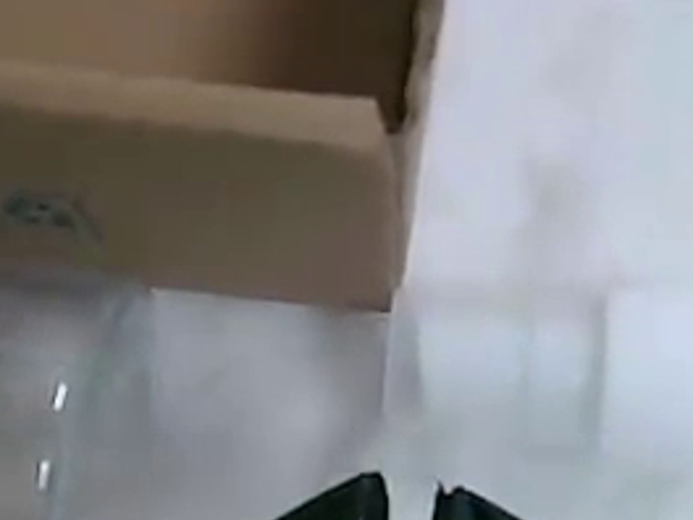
<question>How far is the surface at 140,135 from the surface at 374,72 in millimeters? No need to be exact.</question>
<answer>Approximately 59 mm.</answer>
<question>How far from the camera would you say the surface at 374,72 is in millimeters? No need to be exact.</question>
<answer>Approximately 172 mm.</answer>
<question>Between the surface at 528,137 and the surface at 17,387, what's the distance in millimeters? No need to be exact.</question>
<answer>Approximately 79 mm.</answer>
<question>Which is closer to the camera if you compare the surface at 140,135 and the surface at 528,137?</question>
<answer>The surface at 140,135.</answer>
<question>Where along the depth axis is the surface at 271,387, counting from the camera in millimeters? No need to be exact.</question>
<answer>Approximately 161 mm.</answer>
<question>Tell me the distance between the camera and the surface at 292,153. Use millimeters. No need to be exact.</question>
<answer>Approximately 118 mm.</answer>
<question>What's the z-distance of the surface at 74,374 from the camera in millimeters? No need to be exact.</question>
<answer>Approximately 160 mm.</answer>
